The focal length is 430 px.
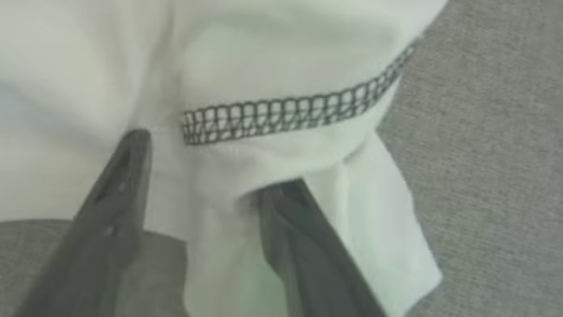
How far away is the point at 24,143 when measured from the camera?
0.361 ft

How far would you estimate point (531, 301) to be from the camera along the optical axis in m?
0.16

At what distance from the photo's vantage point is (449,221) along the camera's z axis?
0.480 feet

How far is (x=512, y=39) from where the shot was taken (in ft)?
0.49

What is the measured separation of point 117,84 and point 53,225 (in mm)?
45

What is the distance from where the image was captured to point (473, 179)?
148mm

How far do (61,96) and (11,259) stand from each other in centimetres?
4.6

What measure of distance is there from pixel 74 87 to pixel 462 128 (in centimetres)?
11.7

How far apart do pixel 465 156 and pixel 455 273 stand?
0.117 ft

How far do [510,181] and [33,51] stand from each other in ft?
0.49

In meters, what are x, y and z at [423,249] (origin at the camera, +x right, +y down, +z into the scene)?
(0.041, 0.026, 0.141)

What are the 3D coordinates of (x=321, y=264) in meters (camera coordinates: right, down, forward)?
(0.007, 0.019, 0.084)

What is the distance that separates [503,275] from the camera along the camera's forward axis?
6.09 inches

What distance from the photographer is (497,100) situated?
0.15 metres

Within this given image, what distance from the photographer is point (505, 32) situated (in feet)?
0.49

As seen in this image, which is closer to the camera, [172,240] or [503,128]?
[172,240]

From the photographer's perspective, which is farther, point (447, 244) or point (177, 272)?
point (447, 244)

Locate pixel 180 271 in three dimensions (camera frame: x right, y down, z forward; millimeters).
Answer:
(-27, 31, 119)

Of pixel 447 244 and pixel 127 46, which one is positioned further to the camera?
pixel 447 244

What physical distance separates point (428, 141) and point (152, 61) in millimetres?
86

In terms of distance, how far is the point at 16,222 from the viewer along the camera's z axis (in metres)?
0.11
